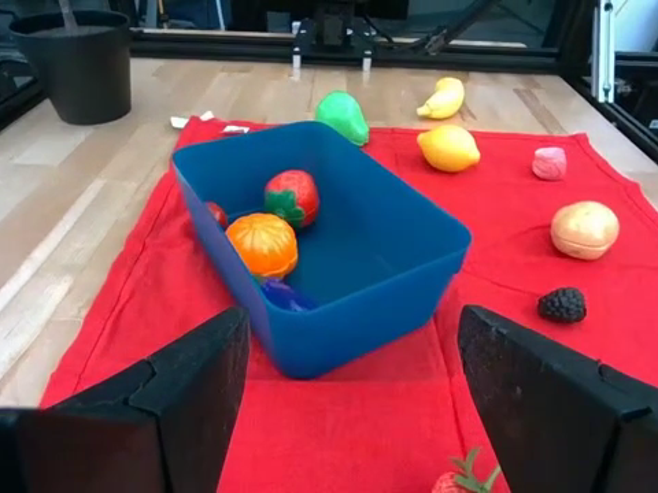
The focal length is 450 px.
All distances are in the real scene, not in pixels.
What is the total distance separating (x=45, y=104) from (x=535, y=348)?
0.616m

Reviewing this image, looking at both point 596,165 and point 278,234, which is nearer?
point 278,234

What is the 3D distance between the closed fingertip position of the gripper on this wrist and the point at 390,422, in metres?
0.135

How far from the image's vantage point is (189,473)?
2.77 inches

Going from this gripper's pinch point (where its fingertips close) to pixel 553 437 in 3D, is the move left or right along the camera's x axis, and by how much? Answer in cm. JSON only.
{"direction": "right", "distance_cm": 3.0}

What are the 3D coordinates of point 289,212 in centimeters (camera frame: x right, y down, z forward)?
(-2.9, -2.5, 32.6)

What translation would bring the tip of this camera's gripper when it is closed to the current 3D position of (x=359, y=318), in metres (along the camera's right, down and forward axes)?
(0.010, 0.015, 0.110)

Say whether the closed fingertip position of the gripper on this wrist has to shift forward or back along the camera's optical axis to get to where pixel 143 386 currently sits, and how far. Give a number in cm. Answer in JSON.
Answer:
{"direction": "back", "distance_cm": 4.5}

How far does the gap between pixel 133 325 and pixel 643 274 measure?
1.145 feet

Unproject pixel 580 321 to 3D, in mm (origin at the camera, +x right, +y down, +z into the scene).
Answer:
(157, 47, 284)

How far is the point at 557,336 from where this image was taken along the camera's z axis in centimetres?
27.4

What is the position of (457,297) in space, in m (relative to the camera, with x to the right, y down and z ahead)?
(0.084, 0.034, 0.297)

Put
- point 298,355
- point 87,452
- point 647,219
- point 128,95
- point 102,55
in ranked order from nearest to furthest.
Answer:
point 87,452
point 298,355
point 647,219
point 102,55
point 128,95

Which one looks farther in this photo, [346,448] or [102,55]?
[102,55]

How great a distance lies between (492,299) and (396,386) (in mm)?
100

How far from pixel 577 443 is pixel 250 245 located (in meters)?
0.235

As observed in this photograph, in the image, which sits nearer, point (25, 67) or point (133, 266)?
point (133, 266)

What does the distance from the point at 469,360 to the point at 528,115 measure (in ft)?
1.785

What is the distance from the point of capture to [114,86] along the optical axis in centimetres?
47.7

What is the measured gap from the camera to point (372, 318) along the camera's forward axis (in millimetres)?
227

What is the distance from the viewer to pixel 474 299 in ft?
0.971

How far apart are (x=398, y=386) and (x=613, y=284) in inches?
7.19

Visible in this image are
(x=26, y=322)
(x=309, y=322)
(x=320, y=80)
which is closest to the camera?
(x=309, y=322)

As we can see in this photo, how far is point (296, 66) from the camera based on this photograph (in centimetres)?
66.5

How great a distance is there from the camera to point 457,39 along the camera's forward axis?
725 millimetres

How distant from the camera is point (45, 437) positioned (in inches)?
1.48

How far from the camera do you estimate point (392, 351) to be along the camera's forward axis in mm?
258
